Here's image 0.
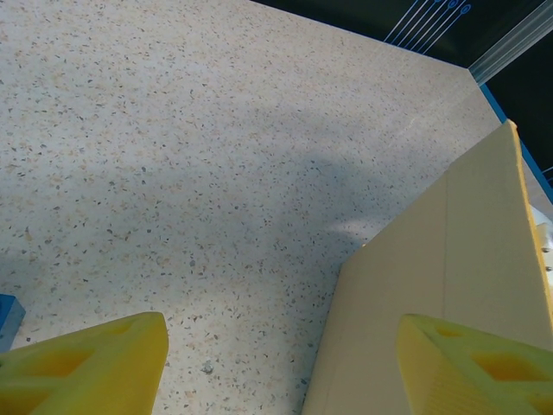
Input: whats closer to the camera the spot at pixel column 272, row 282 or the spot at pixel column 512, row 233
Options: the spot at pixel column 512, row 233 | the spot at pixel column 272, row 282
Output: the spot at pixel column 512, row 233
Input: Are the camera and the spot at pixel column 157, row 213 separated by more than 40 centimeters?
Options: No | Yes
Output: No
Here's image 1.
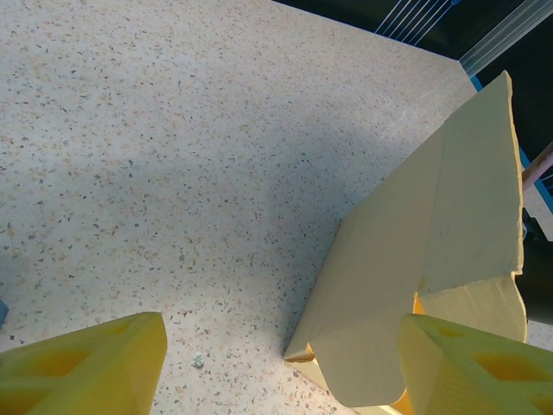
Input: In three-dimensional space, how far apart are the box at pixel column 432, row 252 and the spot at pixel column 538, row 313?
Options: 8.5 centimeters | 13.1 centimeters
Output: 13.1 centimeters
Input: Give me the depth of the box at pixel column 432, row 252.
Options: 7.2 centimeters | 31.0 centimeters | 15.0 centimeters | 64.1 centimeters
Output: 15.0 centimeters
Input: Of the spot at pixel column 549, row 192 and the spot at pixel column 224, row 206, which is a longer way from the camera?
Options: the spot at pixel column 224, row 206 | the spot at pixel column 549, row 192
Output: the spot at pixel column 549, row 192
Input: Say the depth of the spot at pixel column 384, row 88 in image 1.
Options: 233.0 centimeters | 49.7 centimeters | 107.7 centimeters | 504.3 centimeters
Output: 49.7 centimeters
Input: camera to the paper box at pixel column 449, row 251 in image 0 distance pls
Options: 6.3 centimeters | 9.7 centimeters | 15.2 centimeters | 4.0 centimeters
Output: 15.2 centimeters
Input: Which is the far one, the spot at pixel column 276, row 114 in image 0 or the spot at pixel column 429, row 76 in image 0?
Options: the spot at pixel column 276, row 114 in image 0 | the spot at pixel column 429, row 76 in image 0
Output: the spot at pixel column 429, row 76 in image 0
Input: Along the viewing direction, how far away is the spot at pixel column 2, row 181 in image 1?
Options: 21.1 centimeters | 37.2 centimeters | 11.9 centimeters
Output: 21.1 centimeters
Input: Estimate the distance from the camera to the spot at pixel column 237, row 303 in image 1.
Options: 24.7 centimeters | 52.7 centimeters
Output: 24.7 centimeters
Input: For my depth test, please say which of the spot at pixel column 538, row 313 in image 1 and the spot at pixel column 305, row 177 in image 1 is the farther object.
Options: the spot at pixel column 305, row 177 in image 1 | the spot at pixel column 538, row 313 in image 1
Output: the spot at pixel column 305, row 177 in image 1
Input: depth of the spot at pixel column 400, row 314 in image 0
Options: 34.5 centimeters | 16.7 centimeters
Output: 16.7 centimeters
